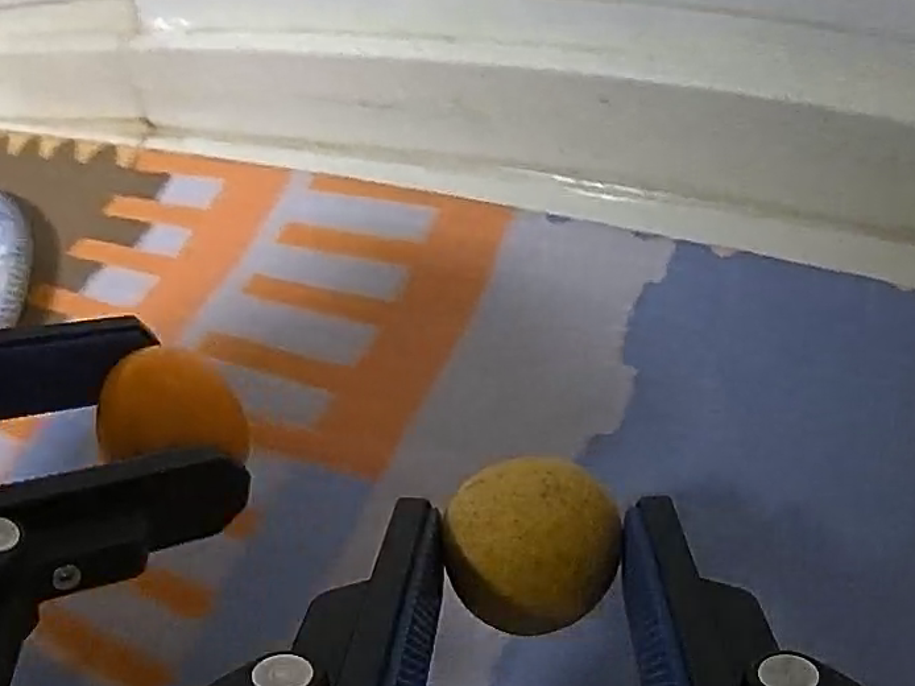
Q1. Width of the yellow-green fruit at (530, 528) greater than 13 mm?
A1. Yes

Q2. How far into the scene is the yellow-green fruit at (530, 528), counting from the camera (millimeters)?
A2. 111

